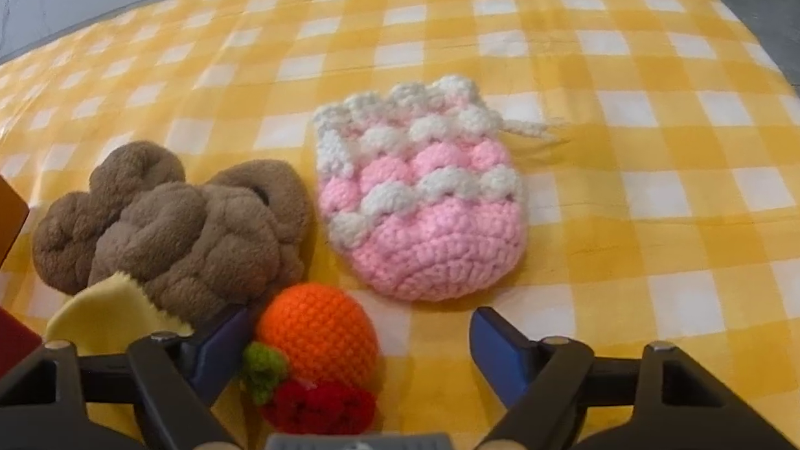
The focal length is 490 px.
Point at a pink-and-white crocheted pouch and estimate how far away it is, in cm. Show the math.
Location: (421, 209)
Edge pixels: (320, 216), (516, 171)
Size in pixels = sqrt((516 - 320)**2 + (216 - 171)**2) = 201 px
True size ~ 7.4 cm
Distance from the camera = focal length * true size / size in pixels = 490 * 7.4 / 201 = 18.0 cm
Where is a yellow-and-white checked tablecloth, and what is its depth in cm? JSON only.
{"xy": [596, 21], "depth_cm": 25.7}
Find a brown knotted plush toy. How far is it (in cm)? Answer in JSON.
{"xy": [175, 229], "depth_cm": 15.1}
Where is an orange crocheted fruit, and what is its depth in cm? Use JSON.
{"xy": [320, 336], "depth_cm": 12.3}
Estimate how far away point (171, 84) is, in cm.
31.5
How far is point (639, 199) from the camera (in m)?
0.18
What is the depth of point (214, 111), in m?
0.28
